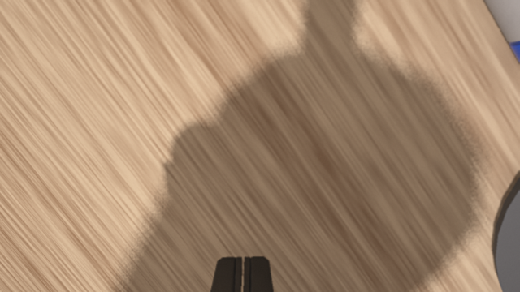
### For the point at x=297, y=183, what's the left/right correction for the gripper in m? Positive means right.
+0.018

### Does the end effector need a leftward or rightward shift to align with the point at x=68, y=196?
left

### Report fingertip-to-point at x=90, y=246 range. In m, please.
0.083

### Is the point at x=68, y=196 still farther away than 0.06 metres along the line the tool tip is pointing? Return a boolean.
false

### Ignoring left-right and up-down, how far ahead of the fingers along the gripper's axis is the point at x=297, y=183 in m?
0.010

